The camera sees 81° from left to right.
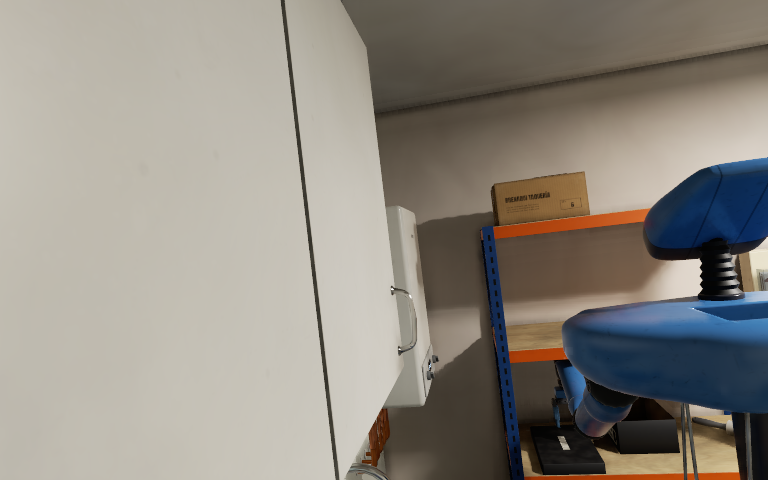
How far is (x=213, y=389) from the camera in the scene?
30.0 cm

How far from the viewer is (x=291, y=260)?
17.88 inches

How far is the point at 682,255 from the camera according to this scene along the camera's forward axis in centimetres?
98.5

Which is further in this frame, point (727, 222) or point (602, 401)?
point (602, 401)

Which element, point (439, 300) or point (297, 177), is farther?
point (439, 300)

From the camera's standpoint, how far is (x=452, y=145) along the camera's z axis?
2.02m

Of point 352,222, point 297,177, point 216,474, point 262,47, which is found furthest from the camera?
point 352,222

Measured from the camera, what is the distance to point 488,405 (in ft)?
6.54

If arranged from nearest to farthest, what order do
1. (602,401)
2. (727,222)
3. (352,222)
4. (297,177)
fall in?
(297,177)
(352,222)
(727,222)
(602,401)

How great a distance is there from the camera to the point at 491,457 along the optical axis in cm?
199.2

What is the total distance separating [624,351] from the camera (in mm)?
782

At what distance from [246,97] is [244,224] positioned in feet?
0.39

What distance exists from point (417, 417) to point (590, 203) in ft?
3.96

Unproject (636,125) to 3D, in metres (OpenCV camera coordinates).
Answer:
(1.046, -0.474, 1.881)

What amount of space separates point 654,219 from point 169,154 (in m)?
0.97

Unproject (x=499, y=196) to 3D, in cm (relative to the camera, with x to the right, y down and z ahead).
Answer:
(40.0, -15.0, 157.0)

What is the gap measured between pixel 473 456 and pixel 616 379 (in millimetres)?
1398

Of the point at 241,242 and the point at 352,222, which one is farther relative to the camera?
the point at 352,222

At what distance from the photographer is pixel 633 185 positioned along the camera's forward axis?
6.178 ft

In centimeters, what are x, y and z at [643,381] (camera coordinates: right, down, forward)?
(44.0, 24.0, 77.0)

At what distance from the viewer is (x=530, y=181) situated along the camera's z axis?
1552mm

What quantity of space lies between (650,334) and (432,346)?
1336 mm

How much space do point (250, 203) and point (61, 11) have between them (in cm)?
18.8
